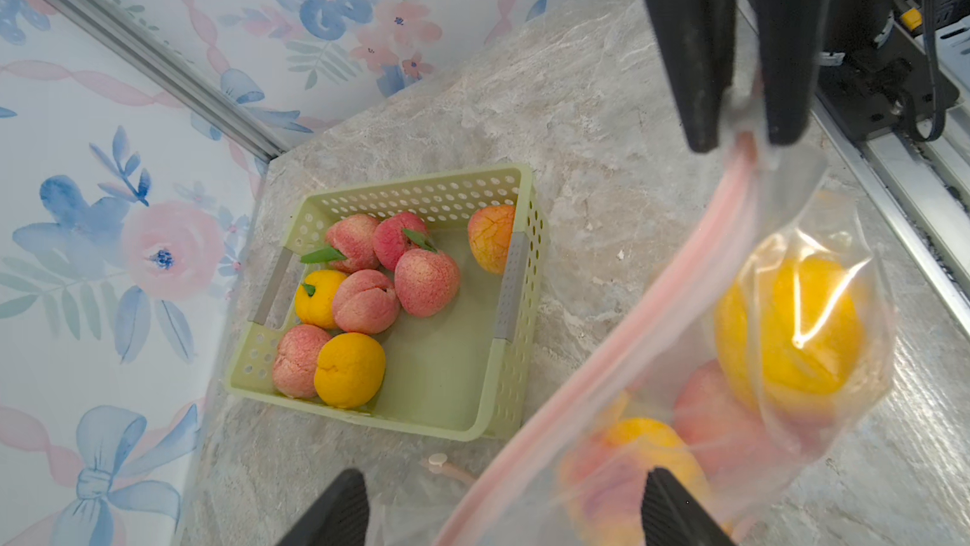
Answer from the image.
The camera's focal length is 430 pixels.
How far left or right should I steer the arm to line up with the basket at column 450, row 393? I need it in m. 0.051 to the left
In gripper-forward terms, how far away is the basket from the tips? I need it in m. 0.223
